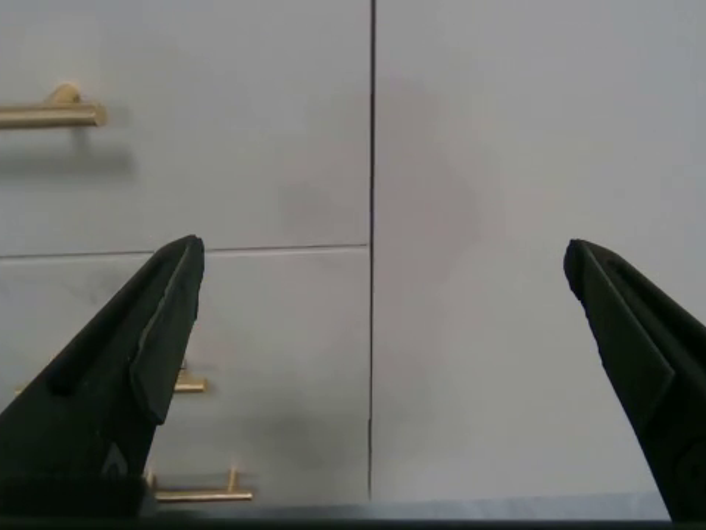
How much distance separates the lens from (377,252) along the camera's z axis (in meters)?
0.33

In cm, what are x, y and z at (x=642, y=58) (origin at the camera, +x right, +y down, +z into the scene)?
(14.8, -10.6, 24.3)

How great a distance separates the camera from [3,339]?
1.242 feet

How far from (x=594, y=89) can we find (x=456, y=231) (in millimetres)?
116

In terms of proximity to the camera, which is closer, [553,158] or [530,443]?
[553,158]

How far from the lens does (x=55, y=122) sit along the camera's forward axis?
0.22 m

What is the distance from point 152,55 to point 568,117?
22.1 cm

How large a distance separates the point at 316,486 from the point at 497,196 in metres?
0.50

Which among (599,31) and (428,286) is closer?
(599,31)

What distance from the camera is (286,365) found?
426 millimetres

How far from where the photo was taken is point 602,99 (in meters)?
0.26

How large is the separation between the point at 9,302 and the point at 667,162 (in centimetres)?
45.6

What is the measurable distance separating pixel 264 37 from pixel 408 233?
152mm

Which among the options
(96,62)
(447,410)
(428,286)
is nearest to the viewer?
(96,62)

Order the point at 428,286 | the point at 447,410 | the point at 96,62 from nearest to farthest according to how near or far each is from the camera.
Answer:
the point at 96,62 < the point at 428,286 < the point at 447,410

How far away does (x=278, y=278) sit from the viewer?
1.135 ft

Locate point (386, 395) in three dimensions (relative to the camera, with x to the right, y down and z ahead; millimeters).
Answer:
(33, 128, 473)

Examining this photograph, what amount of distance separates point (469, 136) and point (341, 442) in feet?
1.30

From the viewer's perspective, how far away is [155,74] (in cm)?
23.6

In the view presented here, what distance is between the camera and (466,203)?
308 millimetres

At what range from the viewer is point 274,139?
26.7 centimetres

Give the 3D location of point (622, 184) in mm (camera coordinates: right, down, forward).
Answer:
(171, -51, 303)

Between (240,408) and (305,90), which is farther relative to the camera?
(240,408)
